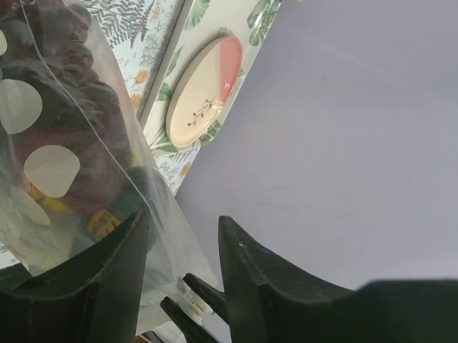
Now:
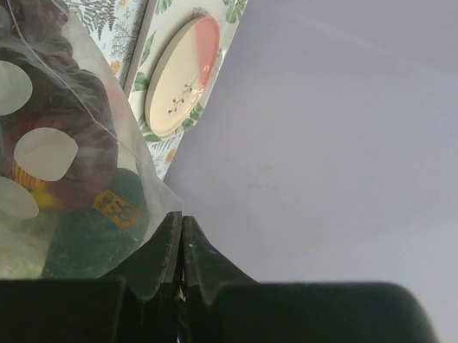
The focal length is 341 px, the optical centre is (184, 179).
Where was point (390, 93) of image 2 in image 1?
[406, 123]
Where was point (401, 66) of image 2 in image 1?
[418, 96]
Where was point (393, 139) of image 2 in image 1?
[407, 167]
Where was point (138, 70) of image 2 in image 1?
[164, 81]
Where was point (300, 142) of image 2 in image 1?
[314, 164]
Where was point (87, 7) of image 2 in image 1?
[123, 17]
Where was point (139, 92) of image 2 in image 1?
[162, 102]
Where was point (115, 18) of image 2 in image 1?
[147, 30]
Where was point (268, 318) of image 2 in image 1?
on the gripper
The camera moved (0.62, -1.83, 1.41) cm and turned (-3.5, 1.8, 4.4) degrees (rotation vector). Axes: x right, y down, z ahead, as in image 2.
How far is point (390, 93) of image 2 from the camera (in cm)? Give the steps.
In image 1: (406, 123)
Lens distortion: small
With the camera's turn undone = (406, 123) rotated by (3.5, -1.8, -4.4) degrees = (388, 86)
Shift in y = 86 − 93 = -7 px, too small to triangulate
Estimated depth ≈ 63.8 cm
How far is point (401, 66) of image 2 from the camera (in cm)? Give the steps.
In image 1: (418, 96)
Lens distortion: small
With the camera's turn undone = (418, 96) rotated by (3.5, -1.8, -4.4) degrees = (399, 58)
Shift in y = 58 − 66 = -8 px, too small to triangulate
Estimated depth ≈ 62.6 cm
